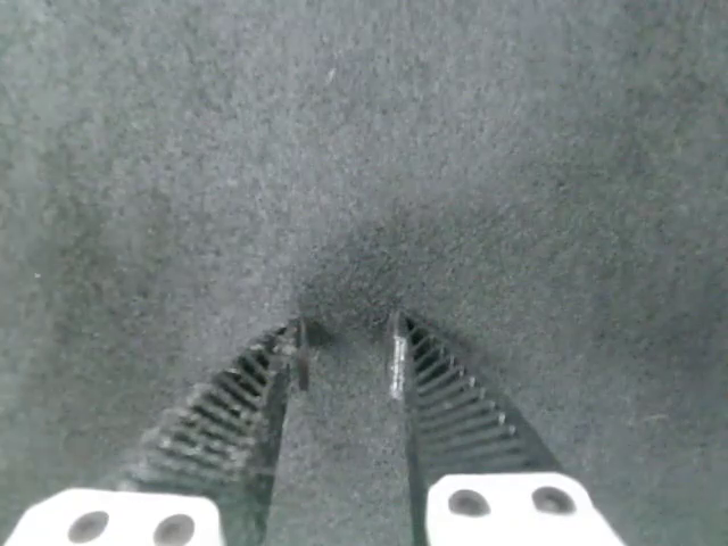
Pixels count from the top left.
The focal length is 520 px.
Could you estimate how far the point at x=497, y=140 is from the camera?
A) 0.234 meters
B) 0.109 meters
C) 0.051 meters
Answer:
B) 0.109 meters
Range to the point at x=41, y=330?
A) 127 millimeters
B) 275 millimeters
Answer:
A) 127 millimeters
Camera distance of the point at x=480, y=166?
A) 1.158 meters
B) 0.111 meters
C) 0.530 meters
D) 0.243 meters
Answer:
B) 0.111 meters
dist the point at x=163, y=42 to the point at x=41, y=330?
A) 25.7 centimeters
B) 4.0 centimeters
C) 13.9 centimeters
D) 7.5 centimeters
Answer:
D) 7.5 centimeters
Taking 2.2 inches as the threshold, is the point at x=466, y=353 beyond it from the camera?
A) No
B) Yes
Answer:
B) Yes
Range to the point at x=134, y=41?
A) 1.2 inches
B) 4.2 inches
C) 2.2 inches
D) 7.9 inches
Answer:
B) 4.2 inches
